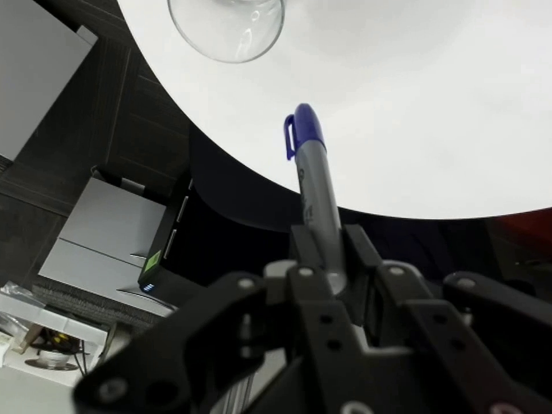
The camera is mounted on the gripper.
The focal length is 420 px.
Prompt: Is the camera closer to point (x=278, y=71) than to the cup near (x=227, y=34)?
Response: No.

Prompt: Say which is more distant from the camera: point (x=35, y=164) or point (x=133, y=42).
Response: Point (x=35, y=164).

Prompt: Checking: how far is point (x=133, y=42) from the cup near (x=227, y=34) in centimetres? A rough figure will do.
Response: 115 centimeters.

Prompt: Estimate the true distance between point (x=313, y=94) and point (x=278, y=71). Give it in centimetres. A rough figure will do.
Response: 4 centimeters.

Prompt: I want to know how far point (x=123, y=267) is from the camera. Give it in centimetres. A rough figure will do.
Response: 174 centimeters.

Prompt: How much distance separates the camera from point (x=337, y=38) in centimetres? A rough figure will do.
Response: 39 centimeters.

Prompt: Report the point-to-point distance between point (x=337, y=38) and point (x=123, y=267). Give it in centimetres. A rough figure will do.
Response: 157 centimeters.

